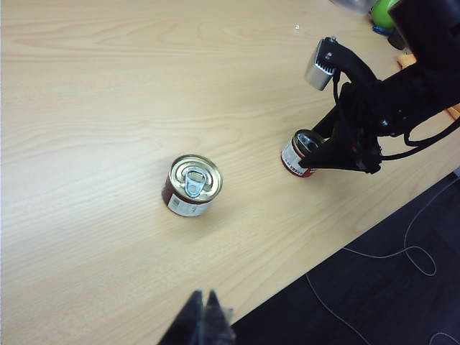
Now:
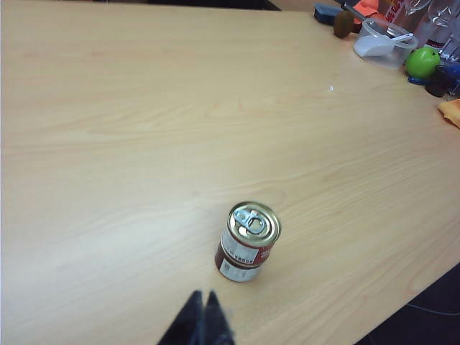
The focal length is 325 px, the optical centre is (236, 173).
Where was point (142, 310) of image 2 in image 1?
[80, 242]
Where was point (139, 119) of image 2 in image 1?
[80, 33]
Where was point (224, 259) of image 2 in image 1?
[173, 195]
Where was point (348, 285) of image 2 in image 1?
[298, 223]
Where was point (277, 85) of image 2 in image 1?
[241, 15]
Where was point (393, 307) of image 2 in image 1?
[337, 244]
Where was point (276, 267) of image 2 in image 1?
[228, 203]
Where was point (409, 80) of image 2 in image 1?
[373, 29]
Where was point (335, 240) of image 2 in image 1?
[288, 180]
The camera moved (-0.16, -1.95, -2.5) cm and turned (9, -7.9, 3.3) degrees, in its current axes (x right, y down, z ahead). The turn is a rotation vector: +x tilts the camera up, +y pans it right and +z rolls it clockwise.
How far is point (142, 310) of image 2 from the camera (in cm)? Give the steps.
Match in image 1: (80, 242)
Lens distortion: small
Corrected for the turn = (80, 242) rotated by (-9, 7.9, -3.3) degrees = (132, 300)
Disparity in x = 132 - 142 = -10 px
Pixels from centre = 132 - 236 = -104 px
Depth = (focal length * move right - pixels from centre * move ahead) / disparity = (325 * (-0.16) - (-104) * (-2.5)) / (-10) = (-52 - 260) / (-10) = -312 / (-10) = 31.2 cm
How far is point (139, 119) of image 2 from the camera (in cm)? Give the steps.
Match in image 1: (80, 33)
Lens distortion: small
Corrected for the turn = (80, 33) rotated by (-9, 7.9, -3.3) degrees = (133, 103)
Disparity in y = 103 - 119 = -16 px
Pixels from centre = 103 - 173 = -70 px
Depth = (focal length * move down - pixels from centre * move ahead) / disparity = (325 * (-1.95) - (-70) * (-2.5)) / (-16) = (-633.75 - 175) / (-16) = -808.75 / (-16) = 50.5 cm
